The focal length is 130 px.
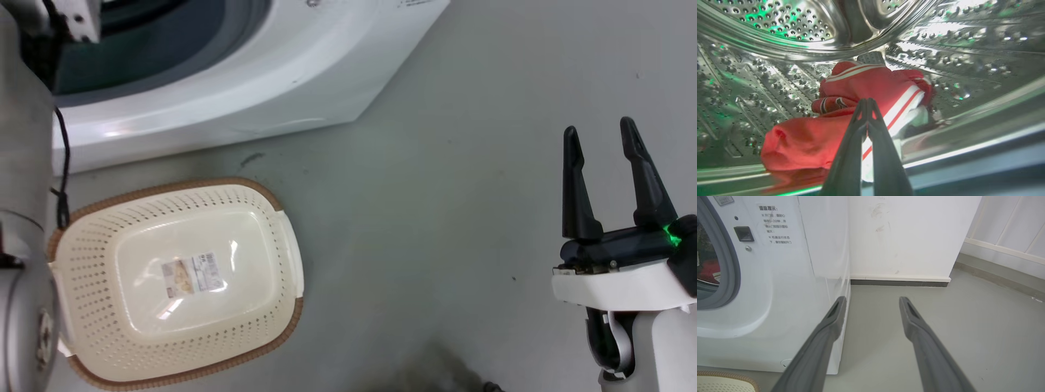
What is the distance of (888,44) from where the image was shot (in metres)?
0.339

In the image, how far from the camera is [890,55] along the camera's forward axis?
0.322m

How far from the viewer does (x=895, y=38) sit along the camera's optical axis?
33.5 centimetres

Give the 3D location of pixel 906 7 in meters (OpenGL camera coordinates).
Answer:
(0.080, 0.189, -0.291)

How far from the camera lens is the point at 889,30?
33.2 cm

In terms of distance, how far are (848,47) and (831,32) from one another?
0.055m

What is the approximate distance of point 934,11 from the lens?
11.21 inches

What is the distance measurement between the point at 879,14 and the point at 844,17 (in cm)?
8.0

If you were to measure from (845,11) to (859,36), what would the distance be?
0.222ft

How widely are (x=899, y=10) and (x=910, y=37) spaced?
0.063m

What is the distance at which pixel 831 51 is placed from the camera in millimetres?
341

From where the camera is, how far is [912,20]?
0.308 m

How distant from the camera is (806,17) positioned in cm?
28.4

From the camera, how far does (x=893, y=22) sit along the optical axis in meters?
0.316

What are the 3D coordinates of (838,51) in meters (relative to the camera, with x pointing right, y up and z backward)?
(-0.082, 0.109, -0.345)

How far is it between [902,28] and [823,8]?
0.181 metres

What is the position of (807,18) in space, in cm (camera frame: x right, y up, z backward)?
(-13.4, 16.4, -28.6)
